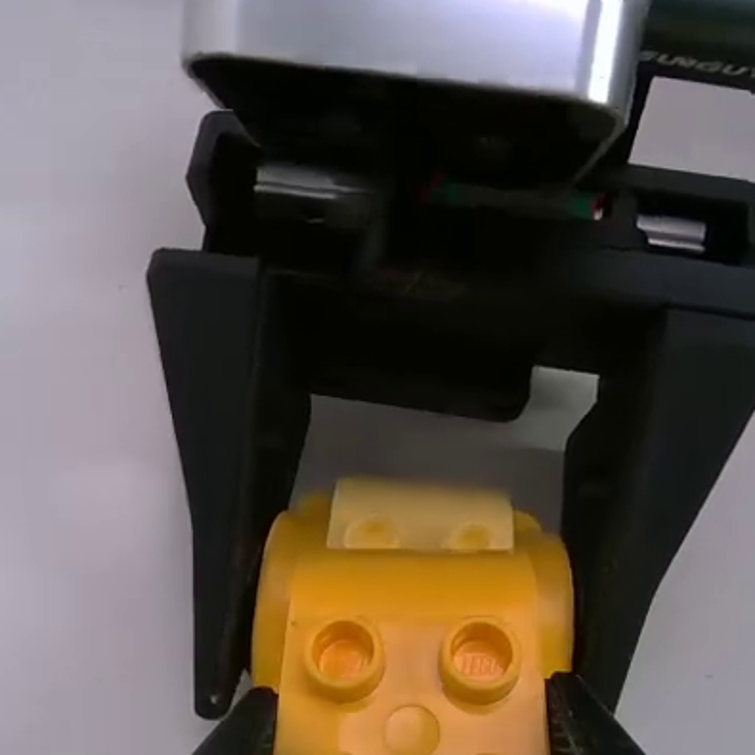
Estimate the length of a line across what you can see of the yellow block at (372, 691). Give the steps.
Real size ≈ 3.1 cm
Opposite edges: (278, 691), (543, 691)
Size in the image = 543 - 278 = 265 px
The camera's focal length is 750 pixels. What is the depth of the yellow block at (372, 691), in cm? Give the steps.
Distance = focal length · real size / size in the image = 750 · 3.1 / 265 = 8.8 cm
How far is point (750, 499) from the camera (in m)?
0.182
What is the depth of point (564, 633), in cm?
10.1
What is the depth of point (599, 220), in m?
0.121
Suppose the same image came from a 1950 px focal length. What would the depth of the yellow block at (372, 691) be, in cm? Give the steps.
Distance = focal length · real size / size in the image = 1950 · 3.1 / 265 = 22.8 cm
